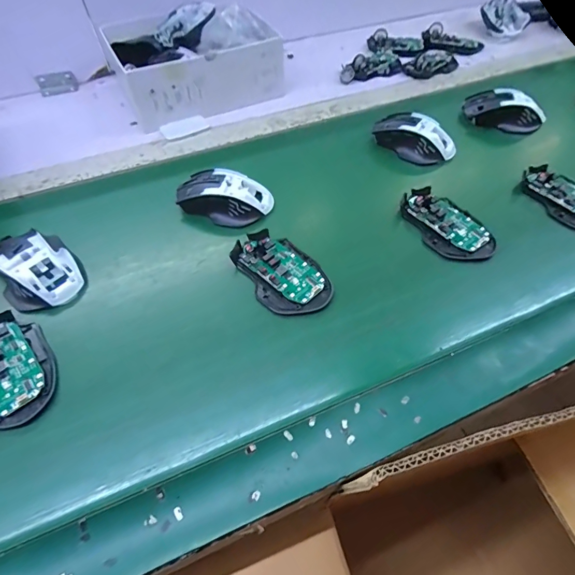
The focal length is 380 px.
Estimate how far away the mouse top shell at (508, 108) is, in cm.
55.6
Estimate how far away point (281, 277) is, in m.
0.38
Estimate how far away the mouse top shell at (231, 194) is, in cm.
45.1
